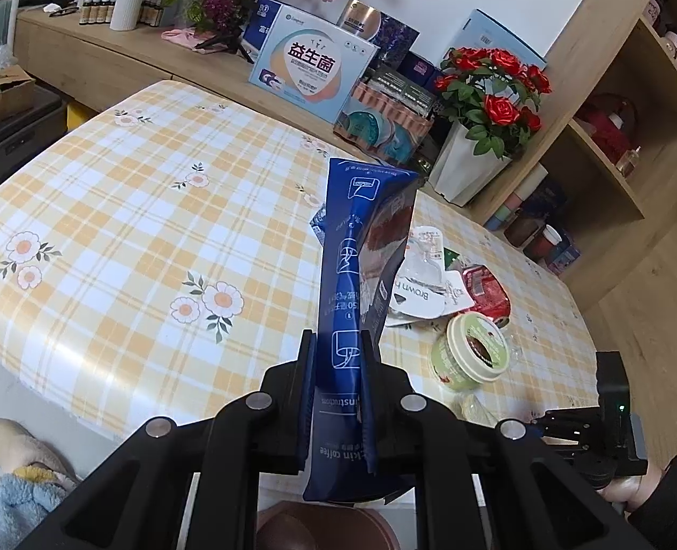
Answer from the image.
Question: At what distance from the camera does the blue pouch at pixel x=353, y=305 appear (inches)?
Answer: 4.7

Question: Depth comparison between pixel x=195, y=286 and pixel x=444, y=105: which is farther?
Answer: pixel x=444, y=105

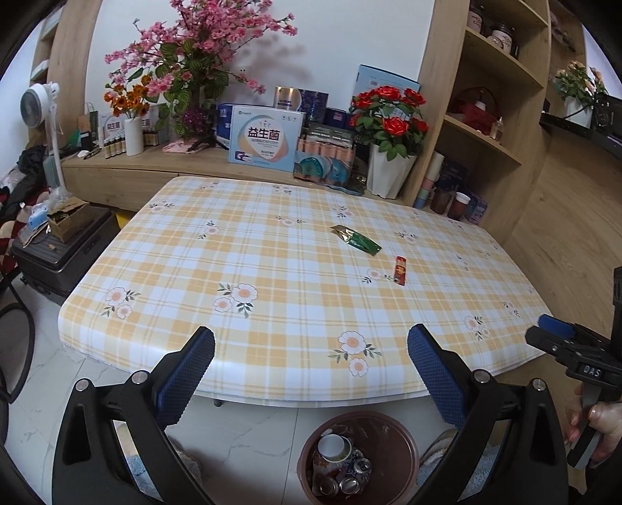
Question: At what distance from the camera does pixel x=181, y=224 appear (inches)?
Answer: 17.6

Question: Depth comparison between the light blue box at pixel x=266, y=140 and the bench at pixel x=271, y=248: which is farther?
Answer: light blue box

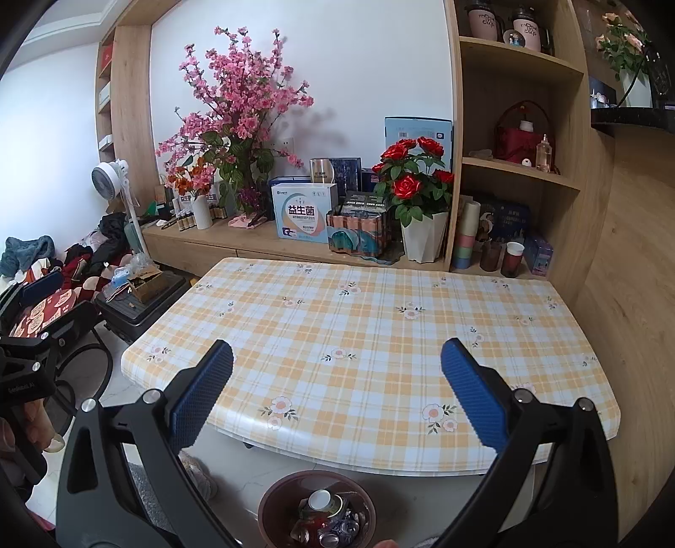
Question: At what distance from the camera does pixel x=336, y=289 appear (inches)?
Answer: 28.4

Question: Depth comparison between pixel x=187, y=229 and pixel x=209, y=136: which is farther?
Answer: pixel x=187, y=229

